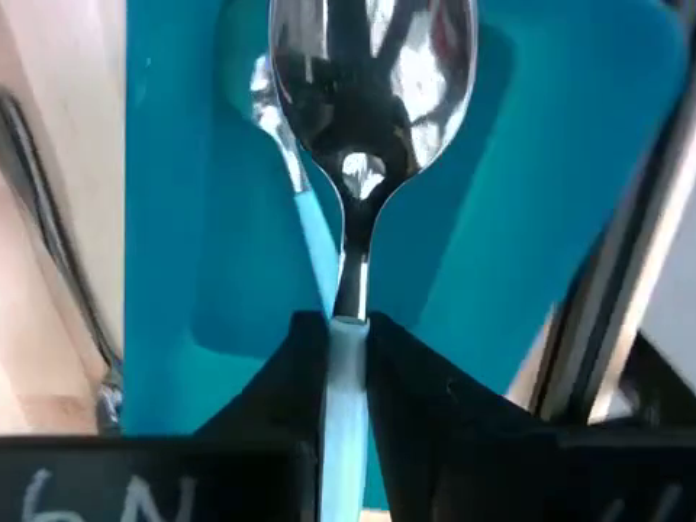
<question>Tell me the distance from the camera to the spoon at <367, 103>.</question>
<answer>0.096 m</answer>
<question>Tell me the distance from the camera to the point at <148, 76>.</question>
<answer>0.162 m</answer>
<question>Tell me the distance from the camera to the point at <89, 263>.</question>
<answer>0.199 m</answer>
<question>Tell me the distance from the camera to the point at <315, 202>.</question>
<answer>0.189 m</answer>
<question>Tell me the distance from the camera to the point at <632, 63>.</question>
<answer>0.172 m</answer>
